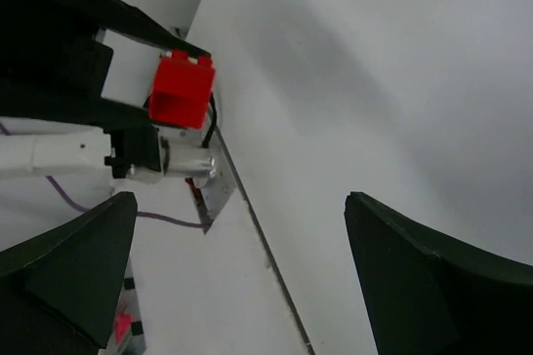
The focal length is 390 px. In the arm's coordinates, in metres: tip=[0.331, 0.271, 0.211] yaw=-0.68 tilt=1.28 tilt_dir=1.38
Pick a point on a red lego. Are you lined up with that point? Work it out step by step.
Red lego: at (183, 82)
Spot straight below the gripper: (506, 197)
Error right in the picture ≈ -0.068 m
Error up in the picture ≈ 0.066 m
Picture right, in the arm's axes = (cos(yaw), sin(yaw)) = (cos(-0.68), sin(-0.68)) = (0.778, -0.629)
Picture up, in the arm's axes = (-sin(yaw), cos(yaw)) = (0.629, 0.778)
Move = error right × picture right + error up × picture up = -0.068 × (0.778, -0.629) + 0.066 × (0.629, 0.778) = (-0.011, 0.094) m
Goal = tip + move = (0.331, 0.271) + (-0.011, 0.094) = (0.320, 0.365) m
Distance to move = √((-0.011)² + 0.094²) = 0.095 m
Lined up (within 0.02 m)? 0.095 ≥ 0.02, so no
